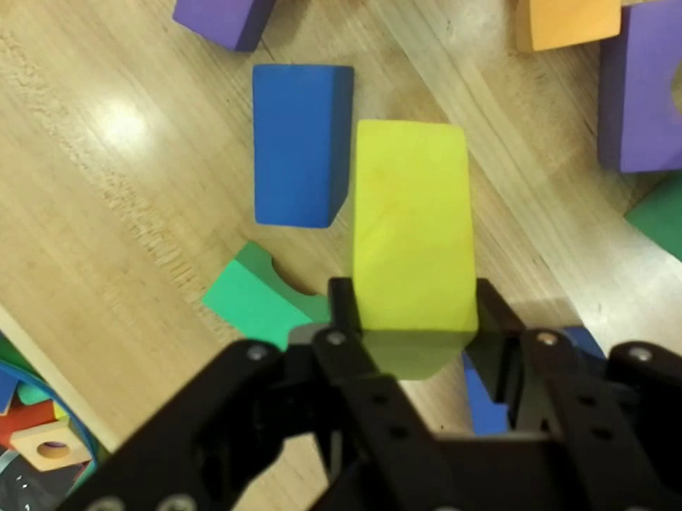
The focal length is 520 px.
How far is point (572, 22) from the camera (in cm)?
23.4
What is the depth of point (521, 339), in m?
0.128
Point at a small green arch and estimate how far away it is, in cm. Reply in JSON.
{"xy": [258, 301], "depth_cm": 31.4}
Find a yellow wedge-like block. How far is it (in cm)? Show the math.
Location: (415, 220)
Opposite edges: (352, 252), (473, 246)
Size in pixels = √((473 − 352)² + (252 − 246)²) = 121 px
Real size ≈ 3.7 cm
Depth = focal length × real size / size in pixels = 520 × 3.7 / 121 = 15.9 cm
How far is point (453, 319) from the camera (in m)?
0.151
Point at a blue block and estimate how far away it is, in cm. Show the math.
Location: (291, 146)
Opposite edges: (301, 227), (303, 64)
Size in pixels = √((303 − 301)² + (227 − 64)²) = 163 px
Real size ≈ 7.4 cm
Depth = focal length × real size / size in pixels = 520 × 7.4 / 163 = 23.6 cm
